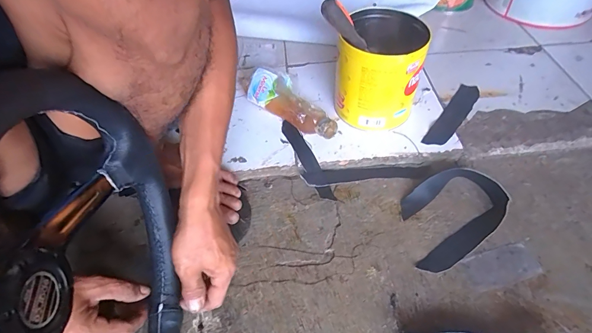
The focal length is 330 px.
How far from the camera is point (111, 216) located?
52.9cm

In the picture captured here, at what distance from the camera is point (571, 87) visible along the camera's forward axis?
64.2 cm

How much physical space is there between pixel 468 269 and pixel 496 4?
2.351 ft

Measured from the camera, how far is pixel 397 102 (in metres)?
0.56

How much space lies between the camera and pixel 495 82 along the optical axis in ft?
2.20

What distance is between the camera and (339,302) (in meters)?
0.43

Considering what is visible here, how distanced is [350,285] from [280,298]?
3.74 inches

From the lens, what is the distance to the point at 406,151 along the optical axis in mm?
573

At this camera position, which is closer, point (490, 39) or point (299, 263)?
point (299, 263)

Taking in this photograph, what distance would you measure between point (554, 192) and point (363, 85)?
14.05 inches

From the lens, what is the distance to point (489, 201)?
0.51 m

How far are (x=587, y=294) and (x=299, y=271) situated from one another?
0.38 m

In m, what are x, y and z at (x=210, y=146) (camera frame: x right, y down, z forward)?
(-0.096, -0.022, 0.386)

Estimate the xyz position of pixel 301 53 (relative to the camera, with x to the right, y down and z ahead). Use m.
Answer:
(0.015, -0.261, 0.775)

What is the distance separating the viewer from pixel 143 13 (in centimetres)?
19.2

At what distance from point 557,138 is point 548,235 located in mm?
203

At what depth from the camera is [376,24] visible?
57.7 cm

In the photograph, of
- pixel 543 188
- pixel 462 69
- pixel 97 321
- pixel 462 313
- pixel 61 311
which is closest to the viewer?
pixel 61 311

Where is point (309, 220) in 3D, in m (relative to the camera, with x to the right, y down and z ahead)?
(0.023, 0.083, 0.510)

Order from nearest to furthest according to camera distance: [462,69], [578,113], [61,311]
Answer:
[61,311]
[578,113]
[462,69]

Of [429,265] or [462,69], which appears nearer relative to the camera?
[429,265]

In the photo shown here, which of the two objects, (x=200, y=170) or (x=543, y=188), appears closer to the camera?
(x=200, y=170)

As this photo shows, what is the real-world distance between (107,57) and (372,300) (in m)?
0.39
